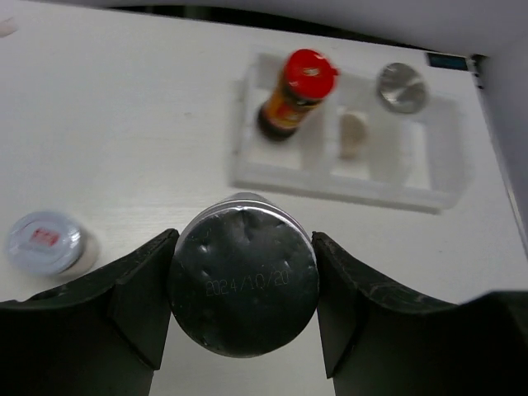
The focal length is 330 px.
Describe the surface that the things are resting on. They are resting on a plain, pale tabletop.
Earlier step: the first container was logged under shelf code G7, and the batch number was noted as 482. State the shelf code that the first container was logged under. The first container was logged under shelf code G7.
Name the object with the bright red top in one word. Bottle
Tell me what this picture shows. A black gripper holds a dark round item stamped with a date above a pale table, with a jar and a white divided tray holding a few containers blurred behind it.
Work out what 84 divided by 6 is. 84 divided by 6 is 14.
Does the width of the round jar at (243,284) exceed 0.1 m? no
